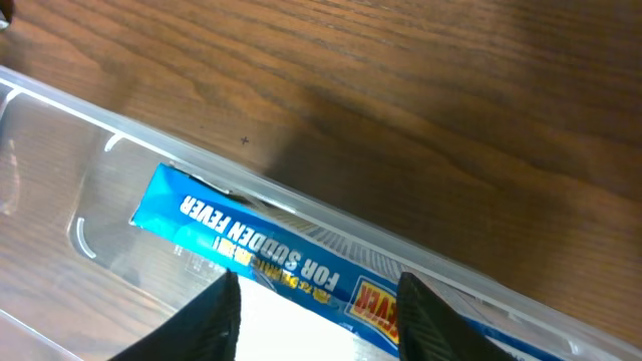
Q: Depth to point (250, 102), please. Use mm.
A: Close to 222 mm.
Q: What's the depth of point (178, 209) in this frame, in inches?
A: It's 4.4 in away.
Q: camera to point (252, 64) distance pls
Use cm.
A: 22.1 cm.
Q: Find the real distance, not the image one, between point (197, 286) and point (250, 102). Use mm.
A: Straight line: 133 mm.
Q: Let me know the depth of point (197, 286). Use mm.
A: 227 mm.
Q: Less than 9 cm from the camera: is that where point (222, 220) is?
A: no
